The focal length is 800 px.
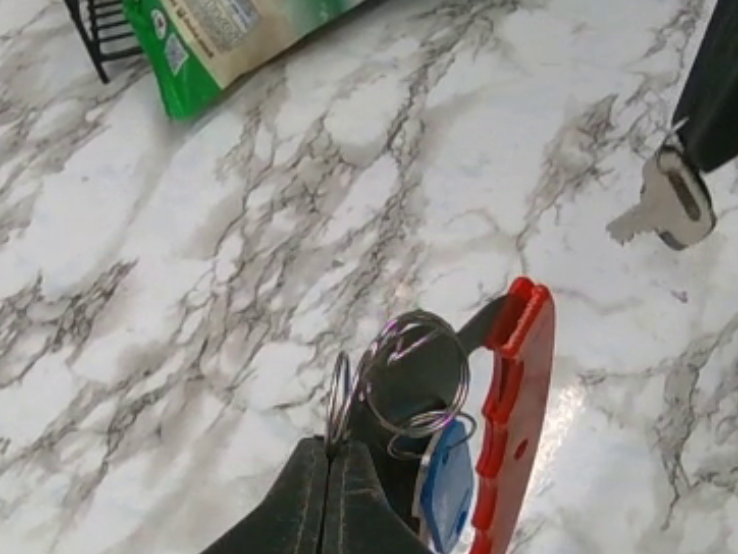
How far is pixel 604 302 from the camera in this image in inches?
16.36

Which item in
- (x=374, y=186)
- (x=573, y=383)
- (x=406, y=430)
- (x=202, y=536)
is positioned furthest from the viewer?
(x=374, y=186)

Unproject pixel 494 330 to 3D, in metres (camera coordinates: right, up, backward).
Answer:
(0.030, -0.013, -0.191)

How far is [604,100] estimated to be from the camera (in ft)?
1.652

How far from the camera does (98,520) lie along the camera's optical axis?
0.370 m

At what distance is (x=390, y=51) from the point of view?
0.552 m

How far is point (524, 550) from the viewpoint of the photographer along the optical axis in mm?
342

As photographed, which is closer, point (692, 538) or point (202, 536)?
point (692, 538)

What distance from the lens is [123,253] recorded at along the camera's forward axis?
469 millimetres

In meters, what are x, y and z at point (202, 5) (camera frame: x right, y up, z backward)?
(-0.100, 0.163, -0.500)

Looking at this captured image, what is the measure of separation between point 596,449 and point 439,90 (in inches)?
10.24

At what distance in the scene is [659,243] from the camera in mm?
434

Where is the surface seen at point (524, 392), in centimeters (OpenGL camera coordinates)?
(4.1, -3.0, -20.8)

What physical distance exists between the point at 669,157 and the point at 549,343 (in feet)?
0.180

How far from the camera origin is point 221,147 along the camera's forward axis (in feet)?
1.684

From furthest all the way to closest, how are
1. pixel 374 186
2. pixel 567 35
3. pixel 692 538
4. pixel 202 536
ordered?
pixel 567 35, pixel 374 186, pixel 202 536, pixel 692 538

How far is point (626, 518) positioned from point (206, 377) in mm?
217

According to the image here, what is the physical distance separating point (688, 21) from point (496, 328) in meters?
0.432

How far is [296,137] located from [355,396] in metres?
0.382

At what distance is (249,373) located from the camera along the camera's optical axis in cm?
41.1

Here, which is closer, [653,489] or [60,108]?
[653,489]
